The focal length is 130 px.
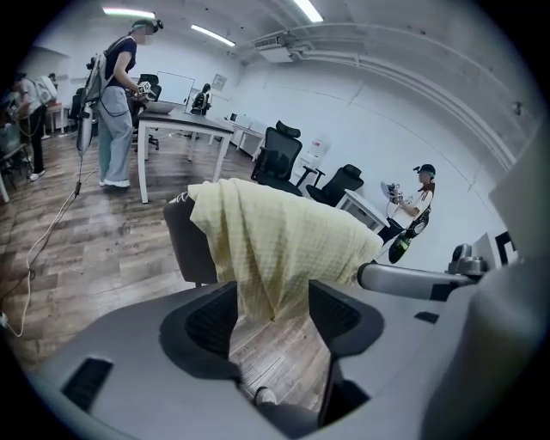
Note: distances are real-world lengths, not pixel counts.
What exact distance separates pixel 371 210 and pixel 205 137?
15.001 feet

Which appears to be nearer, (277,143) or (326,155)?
(277,143)

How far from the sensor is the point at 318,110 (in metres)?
2.00

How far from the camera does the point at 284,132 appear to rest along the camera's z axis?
1456 mm

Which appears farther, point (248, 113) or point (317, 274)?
point (248, 113)

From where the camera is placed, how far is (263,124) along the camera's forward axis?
2.59 metres

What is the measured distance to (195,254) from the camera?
8.41 inches

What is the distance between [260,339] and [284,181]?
1.49m

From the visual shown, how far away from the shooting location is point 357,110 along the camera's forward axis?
1.60 metres

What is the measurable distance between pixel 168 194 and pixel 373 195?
2720mm

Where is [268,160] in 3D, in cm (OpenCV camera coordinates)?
(-7.7, -70.7, 146.4)

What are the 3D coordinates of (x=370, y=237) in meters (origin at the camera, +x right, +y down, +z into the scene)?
(0.135, 0.026, 0.158)

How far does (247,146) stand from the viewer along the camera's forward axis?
3372mm

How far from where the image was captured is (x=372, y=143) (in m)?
1.60

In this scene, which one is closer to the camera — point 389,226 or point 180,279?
point 180,279

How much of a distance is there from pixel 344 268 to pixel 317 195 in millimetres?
1797

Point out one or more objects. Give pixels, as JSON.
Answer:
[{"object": "garment", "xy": [275, 250]}]

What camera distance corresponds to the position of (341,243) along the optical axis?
13.7cm
